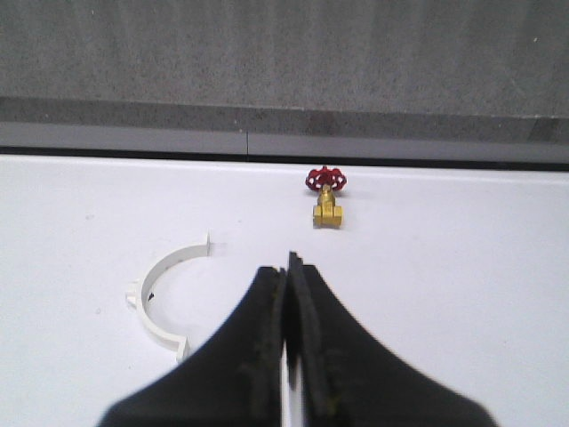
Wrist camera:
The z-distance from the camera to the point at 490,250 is 51.2cm.
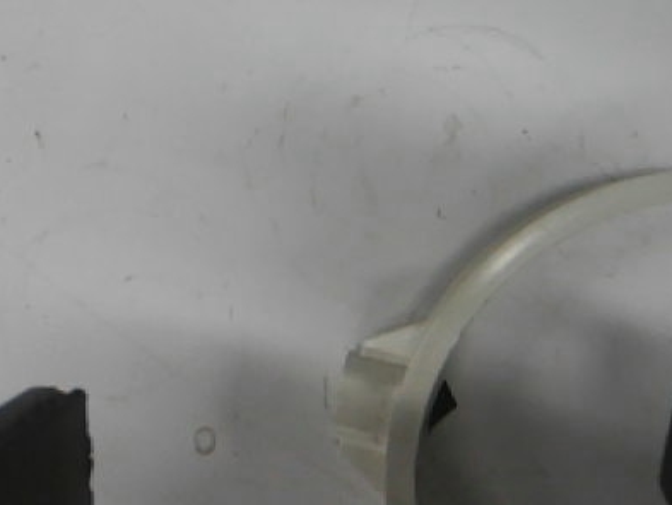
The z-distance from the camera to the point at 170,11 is 18.4cm.
